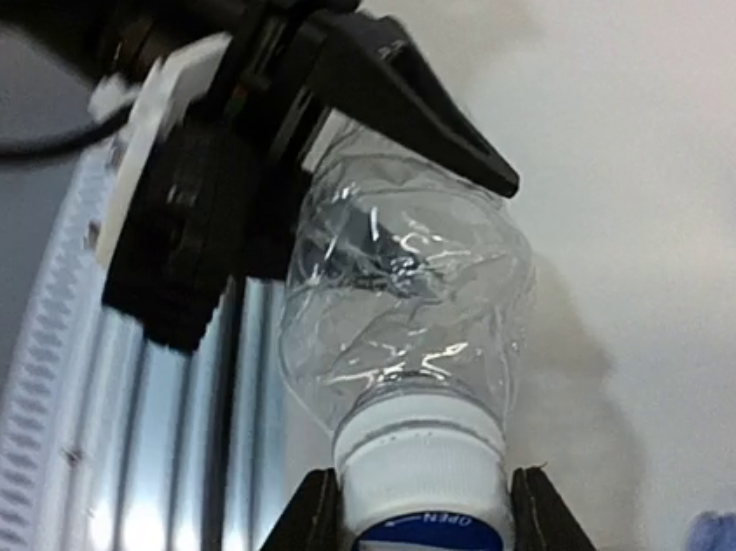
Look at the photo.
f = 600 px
[request] Does the blue cap at x=715, y=541 fall inside the left half of the frame? Format: JSON
[reply] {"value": "no"}
[request] Which edge of the blue cap at x=715, y=541, right or left as the camera sees it, should a person grab to hold it at the end farthest from the gripper? Format: JSON
[reply] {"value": "right"}
